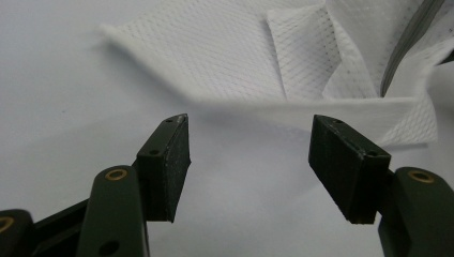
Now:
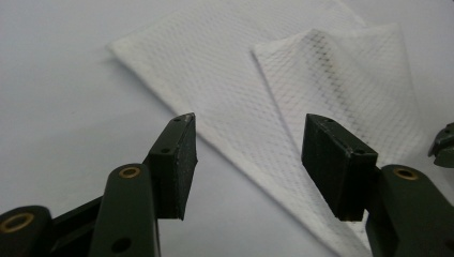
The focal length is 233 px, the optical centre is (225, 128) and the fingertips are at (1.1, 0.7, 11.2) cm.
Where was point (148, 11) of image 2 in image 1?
out of view
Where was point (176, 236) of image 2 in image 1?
[167, 233]
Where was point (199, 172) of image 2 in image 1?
[191, 173]
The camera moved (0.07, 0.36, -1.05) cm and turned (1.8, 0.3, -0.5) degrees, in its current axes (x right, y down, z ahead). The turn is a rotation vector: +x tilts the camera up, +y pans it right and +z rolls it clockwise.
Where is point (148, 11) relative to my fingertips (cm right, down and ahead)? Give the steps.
In image 1: out of view, so can't triangulate
Depth by eye ≈ 20.7 cm
Right of the camera ≈ -7.0 cm
Down from the camera ≈ -10.5 cm
Offset = (right, down, depth) - fingertips = (-7.0, -10.5, 20.7) - (1.1, 0.7, 11.2) = (-8.1, -11.2, 9.5) cm
Is that point where the fingertips would close? no
